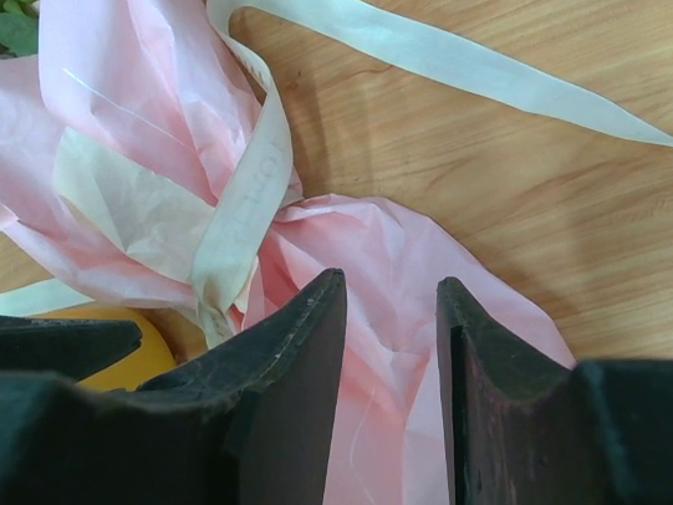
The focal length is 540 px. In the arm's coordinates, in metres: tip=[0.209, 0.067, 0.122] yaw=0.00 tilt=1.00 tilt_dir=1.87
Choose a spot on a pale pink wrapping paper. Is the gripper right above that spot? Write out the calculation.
Pale pink wrapping paper: pixel (134, 80)
Spot straight below the gripper: (502, 267)
Gap right in the image ≈ -0.169 m
Gap up in the image ≈ 0.095 m
Image right, in the arm's axes = (cos(yaw), sin(yaw)) = (cos(0.00), sin(0.00)) = (1.000, 0.000)
Image up, in the arm's axes = (-sin(yaw), cos(yaw)) = (0.000, 1.000)
Move = gap right * image right + gap up * image up = -0.169 * (1.000, 0.000) + 0.095 * (0.000, 1.000) = (-0.169, 0.095) m
New position = tip + move = (0.209, 0.067) + (-0.169, 0.095) = (0.040, 0.162) m
Distance to move = sqrt((-0.169)^2 + 0.095^2) = 0.194 m
Lined up (within 0.02 m)? 0.194 >= 0.02, so no
